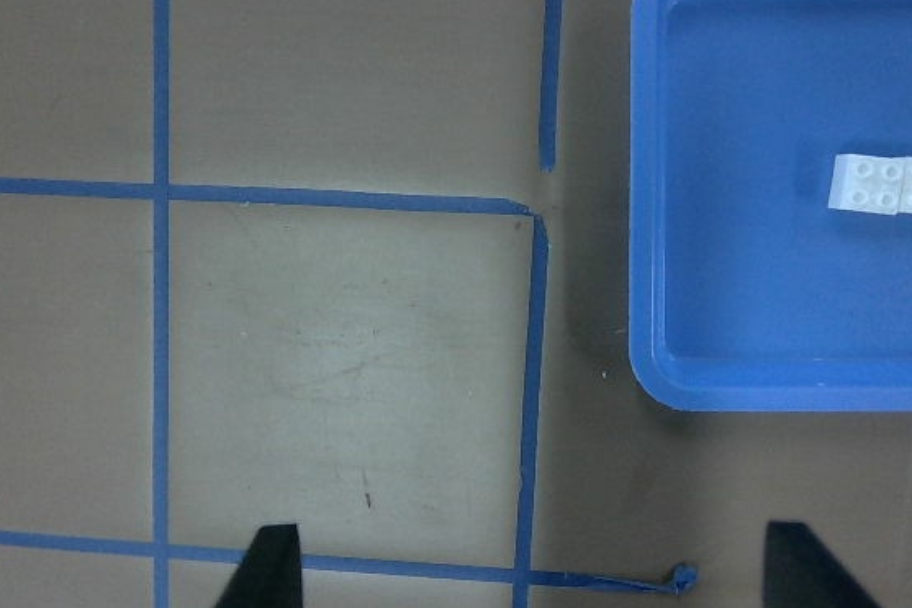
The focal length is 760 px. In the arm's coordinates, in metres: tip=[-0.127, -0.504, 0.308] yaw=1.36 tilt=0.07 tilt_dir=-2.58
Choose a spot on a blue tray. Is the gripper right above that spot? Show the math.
Blue tray: at (788, 54)
Where the gripper would land: (525, 316)
Offset right in the picture ≈ 0.158 m
Offset up in the picture ≈ 0.155 m
Picture right, in the arm's axes = (cos(yaw), sin(yaw)) = (cos(1.36), sin(1.36)) = (0.209, 0.978)
Picture up, in the arm's axes = (-sin(yaw), cos(yaw)) = (-0.978, 0.209)
Move = offset right · picture right + offset up · picture up = 0.158 · (0.209, 0.978) + 0.155 · (-0.978, 0.209) = (-0.119, 0.187) m
New position = tip + move = (-0.127, -0.504) + (-0.119, 0.187) = (-0.246, -0.317) m
Length of the move = √((-0.119)² + 0.187²) = 0.222 m
Lined up (within 0.02 m)? 0.222 ≥ 0.02, so no
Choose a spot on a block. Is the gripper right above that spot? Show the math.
Block: at (868, 182)
Where the gripper would land: (525, 316)
Offset right in the picture ≈ 0.198 m
Offset up in the picture ≈ 0.078 m
Picture right, in the arm's axes = (cos(yaw), sin(yaw)) = (cos(1.36), sin(1.36)) = (0.209, 0.978)
Picture up, in the arm's axes = (-sin(yaw), cos(yaw)) = (-0.978, 0.209)
Move = offset right · picture right + offset up · picture up = 0.198 · (0.209, 0.978) + 0.078 · (-0.978, 0.209) = (-0.035, 0.210) m
New position = tip + move = (-0.127, -0.504) + (-0.035, 0.210) = (-0.162, -0.294) m
Length of the move = √((-0.035)² + 0.210²) = 0.213 m
Lined up (within 0.02 m)? 0.213 ≥ 0.02, so no
